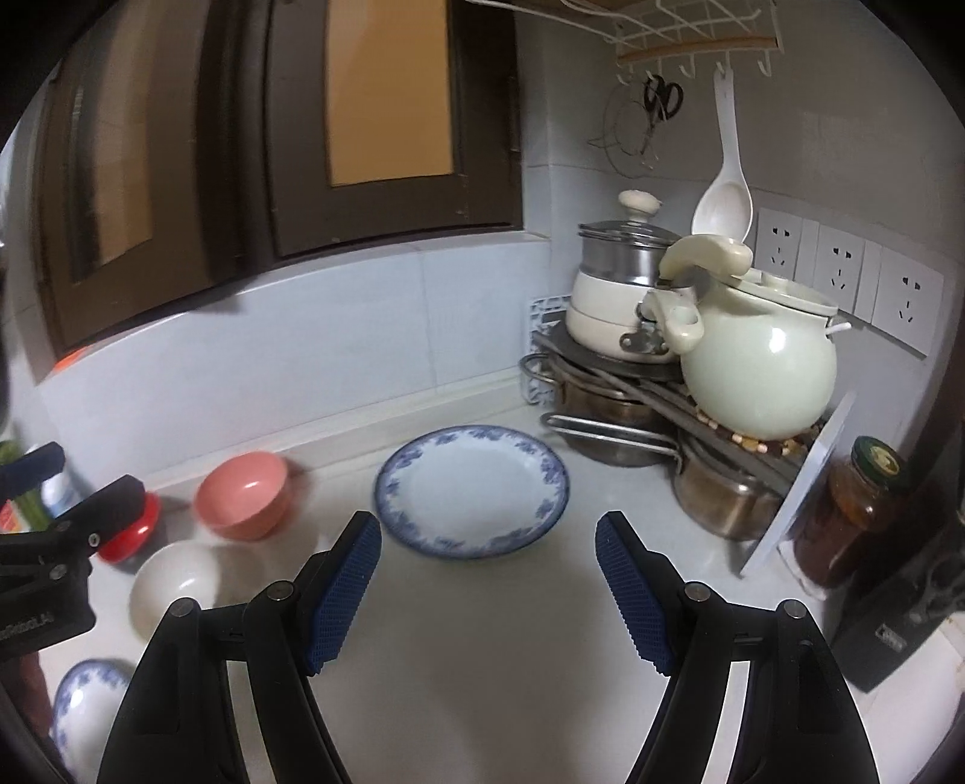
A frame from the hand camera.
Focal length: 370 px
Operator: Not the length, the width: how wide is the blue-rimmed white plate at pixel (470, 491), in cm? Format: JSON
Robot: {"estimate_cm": 21.4}
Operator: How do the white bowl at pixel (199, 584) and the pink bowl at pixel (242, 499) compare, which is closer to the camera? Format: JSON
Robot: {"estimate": "white bowl"}
